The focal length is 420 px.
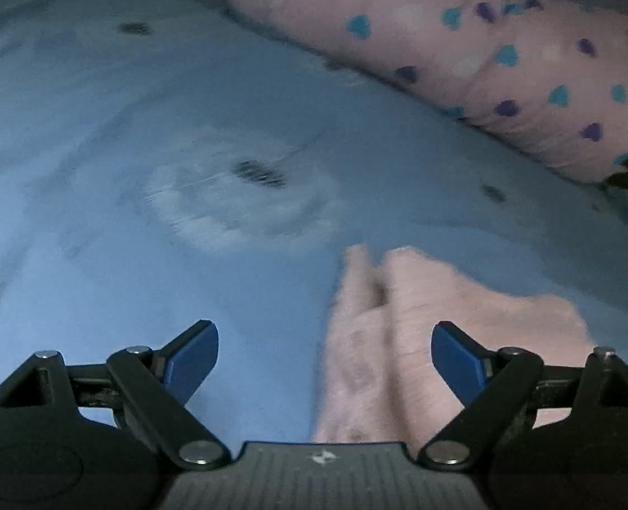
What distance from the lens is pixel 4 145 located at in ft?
0.901

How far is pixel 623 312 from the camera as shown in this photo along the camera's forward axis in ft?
1.391

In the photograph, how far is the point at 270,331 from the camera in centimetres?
25.6

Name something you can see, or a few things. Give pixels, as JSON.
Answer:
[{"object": "garment", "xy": [475, 313]}]

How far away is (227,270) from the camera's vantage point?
10.94 inches

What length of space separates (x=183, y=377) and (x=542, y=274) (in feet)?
1.424

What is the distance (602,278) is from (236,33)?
71.0cm

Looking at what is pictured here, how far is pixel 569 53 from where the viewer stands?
0.568 m

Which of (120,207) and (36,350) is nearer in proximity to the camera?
(36,350)

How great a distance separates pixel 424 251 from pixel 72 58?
457 millimetres

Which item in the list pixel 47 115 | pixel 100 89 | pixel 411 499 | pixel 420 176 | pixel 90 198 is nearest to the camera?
pixel 411 499

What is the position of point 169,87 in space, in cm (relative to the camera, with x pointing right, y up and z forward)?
(-16.7, 18.8, 42.9)

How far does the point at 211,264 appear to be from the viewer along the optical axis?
0.908 ft

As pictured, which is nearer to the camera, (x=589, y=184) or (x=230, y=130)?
(x=230, y=130)

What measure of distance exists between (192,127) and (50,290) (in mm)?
229

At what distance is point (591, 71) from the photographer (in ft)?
1.869

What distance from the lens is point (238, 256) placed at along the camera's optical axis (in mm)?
289

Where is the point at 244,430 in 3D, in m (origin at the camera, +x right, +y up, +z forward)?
(-0.036, -0.092, 0.204)
